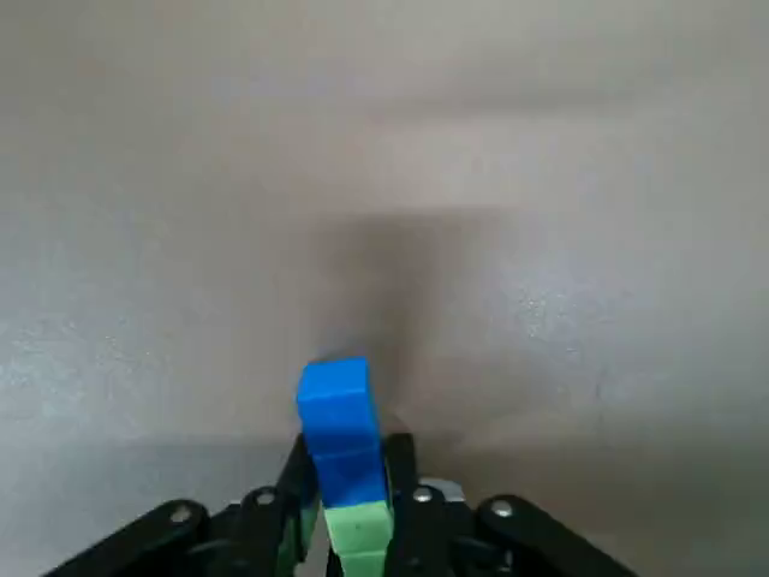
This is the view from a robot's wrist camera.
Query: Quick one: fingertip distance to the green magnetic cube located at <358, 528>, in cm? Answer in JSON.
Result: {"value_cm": 2.7}
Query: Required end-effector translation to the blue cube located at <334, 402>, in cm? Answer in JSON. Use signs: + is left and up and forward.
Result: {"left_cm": 0.5, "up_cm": 2.9, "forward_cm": -3.2}
